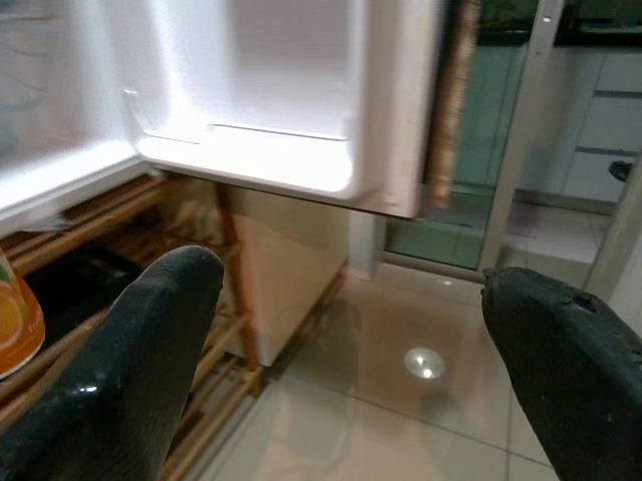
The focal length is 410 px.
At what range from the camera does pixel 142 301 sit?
0.069 meters

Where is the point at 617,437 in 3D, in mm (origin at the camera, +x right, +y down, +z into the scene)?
(45, 30, 61)

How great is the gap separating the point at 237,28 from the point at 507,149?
2.797ft

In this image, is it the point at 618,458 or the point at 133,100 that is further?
the point at 133,100

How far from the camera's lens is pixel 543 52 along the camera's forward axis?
941 mm

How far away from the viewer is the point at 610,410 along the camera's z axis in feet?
0.202

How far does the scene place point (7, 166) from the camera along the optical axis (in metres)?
0.528

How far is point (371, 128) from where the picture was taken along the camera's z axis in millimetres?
395

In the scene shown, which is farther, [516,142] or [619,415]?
[516,142]

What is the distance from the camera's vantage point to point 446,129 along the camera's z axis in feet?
1.275

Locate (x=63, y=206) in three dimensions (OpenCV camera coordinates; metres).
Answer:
(-0.307, -0.035, 0.481)

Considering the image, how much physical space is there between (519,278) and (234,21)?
17.84 inches

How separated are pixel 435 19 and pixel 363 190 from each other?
0.165 meters

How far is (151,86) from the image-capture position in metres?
0.512

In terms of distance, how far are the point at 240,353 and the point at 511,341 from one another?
0.841m

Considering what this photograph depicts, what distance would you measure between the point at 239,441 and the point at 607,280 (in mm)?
970

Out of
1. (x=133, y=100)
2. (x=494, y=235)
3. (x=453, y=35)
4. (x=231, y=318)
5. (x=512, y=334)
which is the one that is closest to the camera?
(x=512, y=334)

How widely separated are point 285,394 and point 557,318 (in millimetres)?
956

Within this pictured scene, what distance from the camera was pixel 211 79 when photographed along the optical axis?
489 millimetres

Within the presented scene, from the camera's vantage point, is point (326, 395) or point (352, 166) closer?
point (352, 166)

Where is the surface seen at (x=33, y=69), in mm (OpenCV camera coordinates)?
(-400, -232, 561)

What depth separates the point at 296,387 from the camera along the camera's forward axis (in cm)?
96.2

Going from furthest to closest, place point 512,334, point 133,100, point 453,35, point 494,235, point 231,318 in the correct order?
point 494,235 → point 231,318 → point 133,100 → point 453,35 → point 512,334
